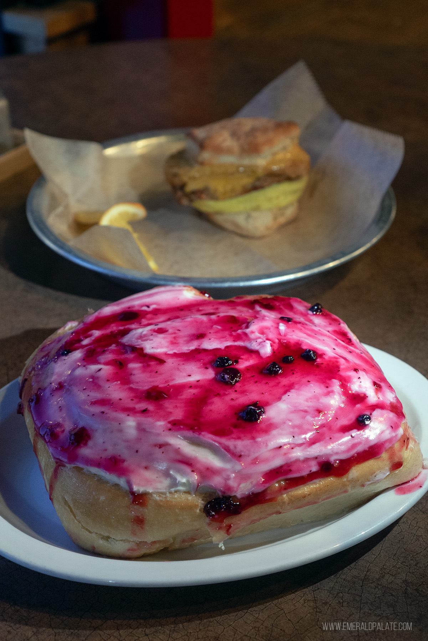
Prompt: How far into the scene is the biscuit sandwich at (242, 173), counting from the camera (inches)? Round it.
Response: Around 26 inches.

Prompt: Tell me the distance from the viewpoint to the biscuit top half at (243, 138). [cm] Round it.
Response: About 67 centimetres.

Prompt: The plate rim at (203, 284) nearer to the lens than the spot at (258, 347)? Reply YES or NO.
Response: NO

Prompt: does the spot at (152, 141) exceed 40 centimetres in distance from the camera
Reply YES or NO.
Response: YES

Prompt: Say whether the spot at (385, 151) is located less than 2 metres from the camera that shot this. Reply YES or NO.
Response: YES

